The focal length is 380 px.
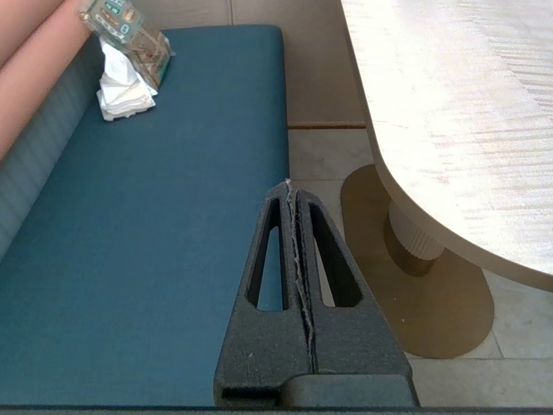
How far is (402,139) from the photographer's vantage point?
0.397m

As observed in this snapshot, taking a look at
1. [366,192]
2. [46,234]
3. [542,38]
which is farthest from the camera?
[366,192]

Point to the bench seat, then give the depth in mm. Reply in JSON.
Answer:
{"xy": [133, 230], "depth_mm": 686}

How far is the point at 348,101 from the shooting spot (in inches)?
62.56

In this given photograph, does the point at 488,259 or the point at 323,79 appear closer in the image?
the point at 488,259

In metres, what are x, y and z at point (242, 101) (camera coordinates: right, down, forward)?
(-0.089, -0.272, 0.968)

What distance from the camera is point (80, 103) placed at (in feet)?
3.045

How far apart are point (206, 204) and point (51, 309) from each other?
31.8cm

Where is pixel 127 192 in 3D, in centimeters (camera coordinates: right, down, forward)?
(-30.4, -3.1, 75.0)

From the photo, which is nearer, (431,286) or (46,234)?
(46,234)

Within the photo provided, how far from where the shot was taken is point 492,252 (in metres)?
0.308

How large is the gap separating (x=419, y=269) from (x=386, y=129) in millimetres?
768

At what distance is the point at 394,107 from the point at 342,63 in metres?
1.116

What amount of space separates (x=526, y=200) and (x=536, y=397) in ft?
2.766

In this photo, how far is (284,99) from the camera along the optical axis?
1.030 m

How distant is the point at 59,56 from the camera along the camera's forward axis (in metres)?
0.750

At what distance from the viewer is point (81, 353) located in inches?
21.03

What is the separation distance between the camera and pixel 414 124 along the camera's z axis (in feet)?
1.358
